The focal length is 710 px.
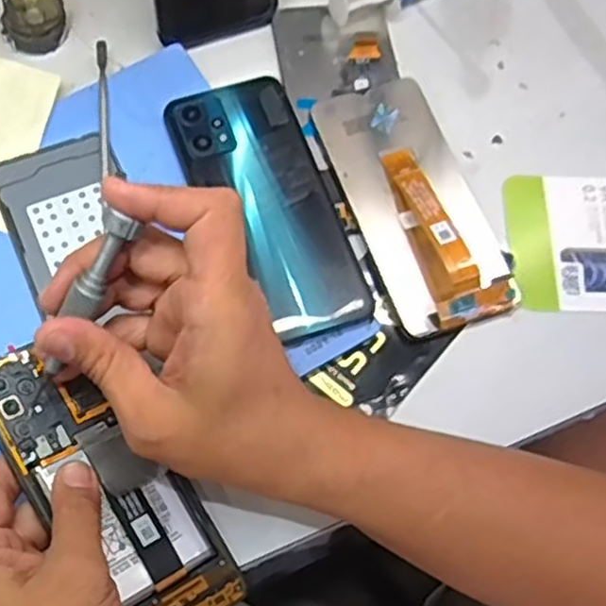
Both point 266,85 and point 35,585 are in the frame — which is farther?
point 266,85

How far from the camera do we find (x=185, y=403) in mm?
287

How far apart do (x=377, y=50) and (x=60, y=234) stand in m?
0.224

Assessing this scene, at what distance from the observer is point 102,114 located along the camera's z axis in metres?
0.437

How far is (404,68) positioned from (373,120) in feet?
0.173

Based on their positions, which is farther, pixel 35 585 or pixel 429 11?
pixel 429 11

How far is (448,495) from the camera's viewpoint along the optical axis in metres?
0.327

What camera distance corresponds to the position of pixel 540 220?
470mm

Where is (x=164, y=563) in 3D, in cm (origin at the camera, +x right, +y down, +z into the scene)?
(-6.6, 12.5, 32.3)

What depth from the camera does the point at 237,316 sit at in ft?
0.928

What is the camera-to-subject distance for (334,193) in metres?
0.444

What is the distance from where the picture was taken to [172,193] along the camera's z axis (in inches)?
11.22

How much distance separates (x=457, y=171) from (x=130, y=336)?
23.6 centimetres

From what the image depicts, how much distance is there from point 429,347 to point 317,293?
69 mm

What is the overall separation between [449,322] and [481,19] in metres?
0.220

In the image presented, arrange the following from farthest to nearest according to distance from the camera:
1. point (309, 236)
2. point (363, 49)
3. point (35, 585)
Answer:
point (363, 49) → point (309, 236) → point (35, 585)

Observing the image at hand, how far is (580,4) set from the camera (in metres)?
0.548

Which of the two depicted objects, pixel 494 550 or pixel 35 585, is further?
pixel 494 550

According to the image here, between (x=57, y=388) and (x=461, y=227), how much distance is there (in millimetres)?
253

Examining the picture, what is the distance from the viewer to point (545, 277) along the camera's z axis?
45.2 cm

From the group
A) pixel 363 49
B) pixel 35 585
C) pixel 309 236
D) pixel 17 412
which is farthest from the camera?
pixel 363 49

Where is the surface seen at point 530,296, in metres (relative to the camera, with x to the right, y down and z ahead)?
(0.125, 0.001, 0.446)

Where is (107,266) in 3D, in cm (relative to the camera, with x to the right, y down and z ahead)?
(-8.4, -1.5, 30.1)
